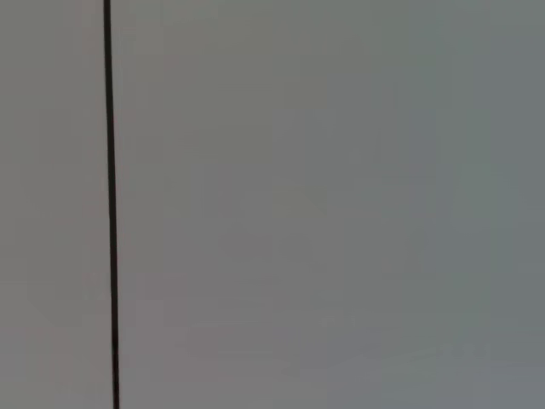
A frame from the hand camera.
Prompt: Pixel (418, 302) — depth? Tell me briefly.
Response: The camera is separated from pixel (418, 302) by 35.5 centimetres.

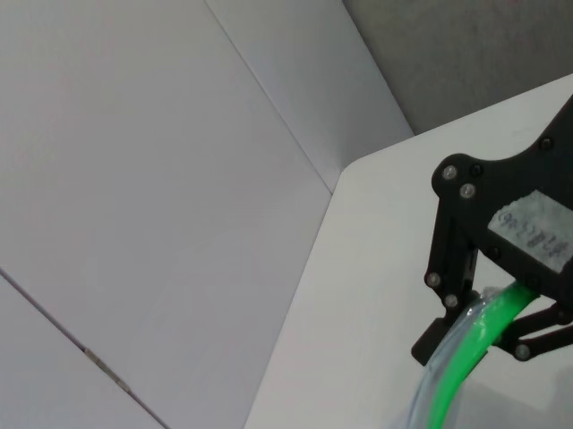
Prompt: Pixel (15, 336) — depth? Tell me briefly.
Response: The camera is separated from pixel (15, 336) by 33.8 centimetres.

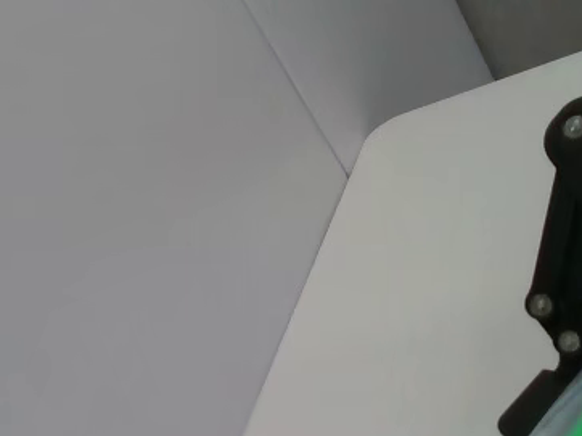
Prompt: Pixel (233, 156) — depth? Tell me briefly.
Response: The camera is separated from pixel (233, 156) by 58.7 centimetres.

